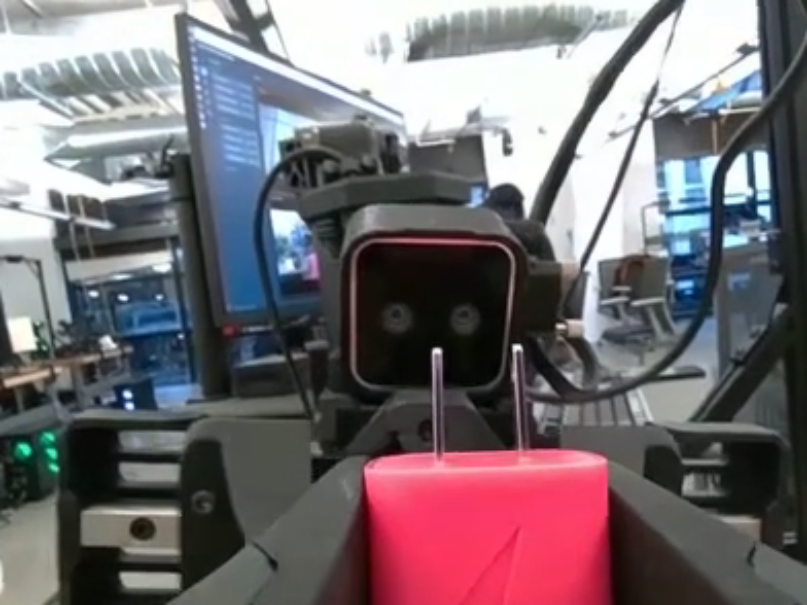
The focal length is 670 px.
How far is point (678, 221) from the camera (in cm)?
506.8
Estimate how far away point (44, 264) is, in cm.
515.4
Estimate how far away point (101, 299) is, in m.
5.170
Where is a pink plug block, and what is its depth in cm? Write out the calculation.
Pixel: (488, 542)
Opposite edges: (374, 597), (608, 588)
Size in pixels = sqrt((608 - 374)^2 + (597 - 588)^2) = 234 px
True size: about 3.1 cm
Depth = focal length * true size / size in pixels = 670 * 3.1 / 234 = 8.9 cm
